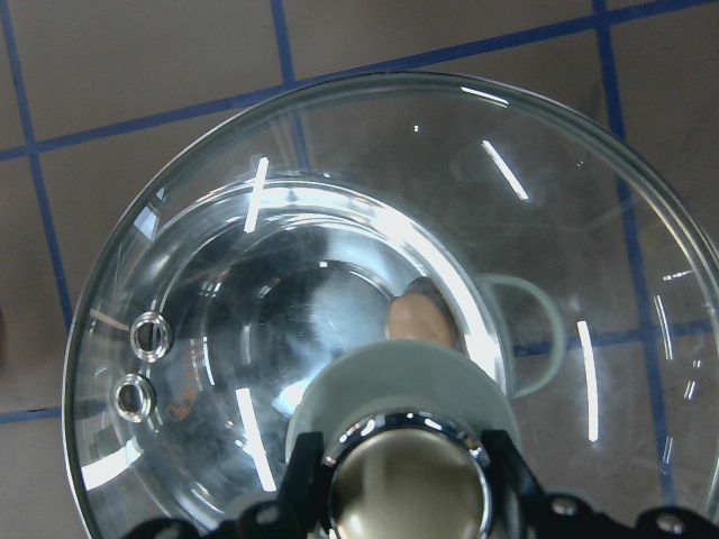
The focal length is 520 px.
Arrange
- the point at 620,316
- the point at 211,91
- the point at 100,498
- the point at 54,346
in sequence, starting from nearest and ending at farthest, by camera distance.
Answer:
the point at 100,498 < the point at 620,316 < the point at 211,91 < the point at 54,346

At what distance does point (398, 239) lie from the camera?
0.239 meters

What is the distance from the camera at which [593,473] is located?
1.364ft

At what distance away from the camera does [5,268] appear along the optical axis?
1.564 feet

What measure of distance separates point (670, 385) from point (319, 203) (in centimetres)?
32.3

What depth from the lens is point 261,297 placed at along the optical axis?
245 millimetres

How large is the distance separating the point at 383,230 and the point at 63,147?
0.366m

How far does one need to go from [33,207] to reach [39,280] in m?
0.066

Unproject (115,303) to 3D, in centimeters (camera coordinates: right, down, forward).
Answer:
(-10.7, 1.6, 22.0)

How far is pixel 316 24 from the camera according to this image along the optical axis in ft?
1.378

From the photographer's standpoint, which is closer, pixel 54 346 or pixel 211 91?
pixel 211 91

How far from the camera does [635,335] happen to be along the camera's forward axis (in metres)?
0.395

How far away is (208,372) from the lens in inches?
9.47

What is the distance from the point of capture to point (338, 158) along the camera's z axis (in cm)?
22.3

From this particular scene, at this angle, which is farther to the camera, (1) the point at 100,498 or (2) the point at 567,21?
(2) the point at 567,21

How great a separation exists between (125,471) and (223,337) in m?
0.069

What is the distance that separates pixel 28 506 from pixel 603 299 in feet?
1.810

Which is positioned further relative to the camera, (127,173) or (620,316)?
(127,173)

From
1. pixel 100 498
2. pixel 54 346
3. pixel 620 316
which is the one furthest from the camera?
pixel 54 346

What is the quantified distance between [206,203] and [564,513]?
175mm

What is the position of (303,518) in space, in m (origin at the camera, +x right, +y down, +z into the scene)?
(-0.014, 0.059, 0.120)

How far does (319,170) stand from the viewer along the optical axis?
0.224 meters

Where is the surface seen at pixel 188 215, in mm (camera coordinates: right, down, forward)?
(-76, -22, 220)
